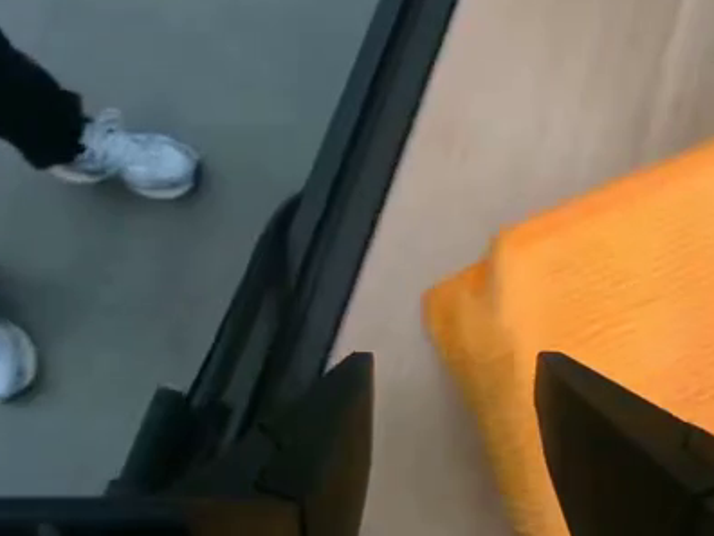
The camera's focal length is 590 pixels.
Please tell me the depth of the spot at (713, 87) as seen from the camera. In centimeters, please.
15.1
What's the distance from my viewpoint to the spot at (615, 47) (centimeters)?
15.7
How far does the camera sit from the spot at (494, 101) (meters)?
0.157
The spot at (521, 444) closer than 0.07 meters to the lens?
nope
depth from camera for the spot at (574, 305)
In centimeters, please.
13.6
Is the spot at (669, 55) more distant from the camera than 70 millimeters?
yep
